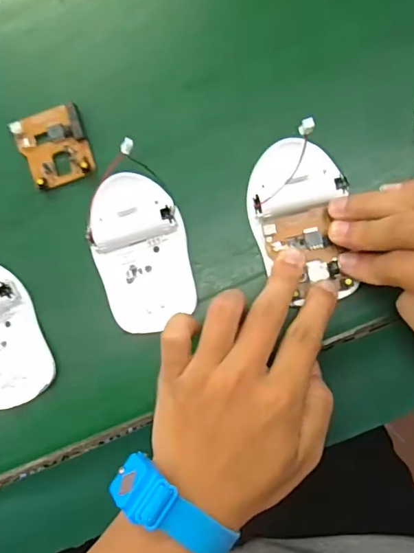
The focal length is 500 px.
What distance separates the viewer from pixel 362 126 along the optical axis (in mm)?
441

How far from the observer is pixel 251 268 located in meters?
0.31

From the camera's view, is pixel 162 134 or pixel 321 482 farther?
pixel 321 482

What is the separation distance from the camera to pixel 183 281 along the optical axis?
308 mm

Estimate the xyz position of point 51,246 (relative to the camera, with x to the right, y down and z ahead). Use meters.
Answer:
(-0.104, -0.020, 0.327)

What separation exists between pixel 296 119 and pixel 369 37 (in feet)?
0.27

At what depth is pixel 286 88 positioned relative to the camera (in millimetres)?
462

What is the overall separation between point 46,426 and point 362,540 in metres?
0.28

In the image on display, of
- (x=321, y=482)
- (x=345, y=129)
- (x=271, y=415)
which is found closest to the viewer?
(x=271, y=415)

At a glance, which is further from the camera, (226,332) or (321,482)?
(321,482)

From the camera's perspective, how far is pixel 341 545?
41.7 centimetres

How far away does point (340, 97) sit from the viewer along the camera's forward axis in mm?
445

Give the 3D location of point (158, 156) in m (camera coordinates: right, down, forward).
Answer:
(-0.031, -0.076, 0.320)

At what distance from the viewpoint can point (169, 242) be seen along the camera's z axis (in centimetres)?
31.3

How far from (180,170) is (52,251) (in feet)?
0.33

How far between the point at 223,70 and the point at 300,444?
35.1cm

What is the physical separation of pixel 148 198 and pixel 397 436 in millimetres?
924

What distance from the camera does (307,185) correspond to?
296mm

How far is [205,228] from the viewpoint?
31.6 cm

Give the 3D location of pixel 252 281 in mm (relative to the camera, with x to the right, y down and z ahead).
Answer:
(27, 4, 305)

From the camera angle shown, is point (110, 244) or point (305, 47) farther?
point (305, 47)

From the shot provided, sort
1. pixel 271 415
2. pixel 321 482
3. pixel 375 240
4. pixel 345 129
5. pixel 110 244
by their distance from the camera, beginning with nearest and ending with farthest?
pixel 271 415, pixel 375 240, pixel 110 244, pixel 345 129, pixel 321 482

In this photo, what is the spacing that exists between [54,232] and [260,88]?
0.25 m
